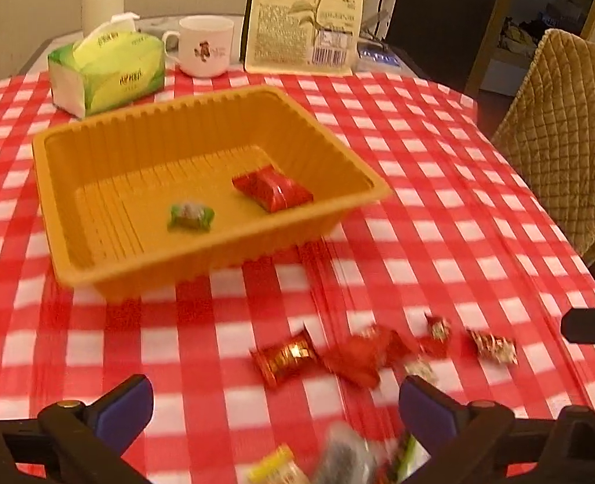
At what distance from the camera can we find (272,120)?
1.558ft

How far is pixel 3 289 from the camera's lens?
11.89 inches

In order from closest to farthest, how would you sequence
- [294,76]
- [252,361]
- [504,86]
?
[252,361], [294,76], [504,86]

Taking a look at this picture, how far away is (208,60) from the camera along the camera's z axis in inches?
23.44

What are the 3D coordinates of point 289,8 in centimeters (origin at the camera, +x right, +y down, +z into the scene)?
(-0.9, -38.1, 63.1)

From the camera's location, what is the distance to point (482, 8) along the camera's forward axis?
100.8 centimetres

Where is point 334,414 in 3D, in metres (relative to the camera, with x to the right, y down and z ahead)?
(0.027, 0.119, 0.283)

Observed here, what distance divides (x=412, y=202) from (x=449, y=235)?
0.188 ft

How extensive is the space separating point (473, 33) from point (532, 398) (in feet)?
3.56

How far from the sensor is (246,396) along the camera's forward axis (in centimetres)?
28.2

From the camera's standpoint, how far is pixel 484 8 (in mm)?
1009

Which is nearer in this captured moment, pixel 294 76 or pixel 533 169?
pixel 294 76

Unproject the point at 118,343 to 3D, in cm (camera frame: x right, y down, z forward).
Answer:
(-13.1, 7.3, 29.1)

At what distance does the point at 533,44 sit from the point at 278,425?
149.21 inches

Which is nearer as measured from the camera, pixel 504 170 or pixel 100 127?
pixel 100 127

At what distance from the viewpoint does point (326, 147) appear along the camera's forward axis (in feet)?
1.36

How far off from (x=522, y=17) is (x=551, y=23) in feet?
1.53

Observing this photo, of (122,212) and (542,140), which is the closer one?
(122,212)

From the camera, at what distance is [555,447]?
0.07 meters

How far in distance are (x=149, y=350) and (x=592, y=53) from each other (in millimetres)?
1060

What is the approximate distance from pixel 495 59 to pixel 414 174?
3.04 meters

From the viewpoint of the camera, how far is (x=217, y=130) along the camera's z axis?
46.1 cm

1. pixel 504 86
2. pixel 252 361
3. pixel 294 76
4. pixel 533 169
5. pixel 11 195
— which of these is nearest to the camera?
pixel 252 361
